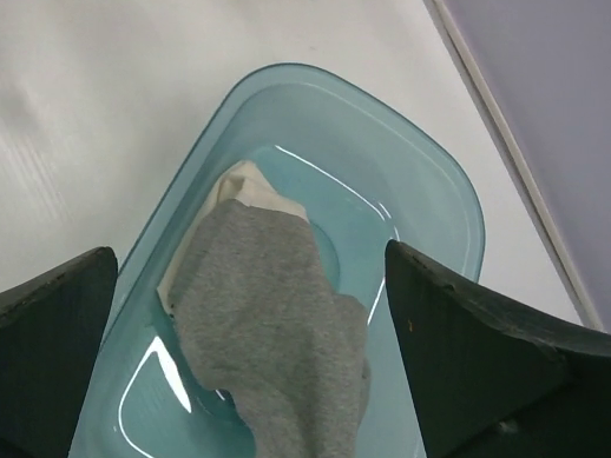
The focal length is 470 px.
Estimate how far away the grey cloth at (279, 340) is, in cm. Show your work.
Actual span ≈ 12.5 cm
Endpoints: (204, 387), (352, 297)
Span in the image = sqrt((352 - 204)^2 + (387 - 297)^2) = 173 px
Distance = focal length * actual span / span in the image = 470 * 12.5 / 173 = 34.0 cm
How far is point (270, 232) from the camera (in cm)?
35.6
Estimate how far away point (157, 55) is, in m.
0.404
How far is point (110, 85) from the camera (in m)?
0.380
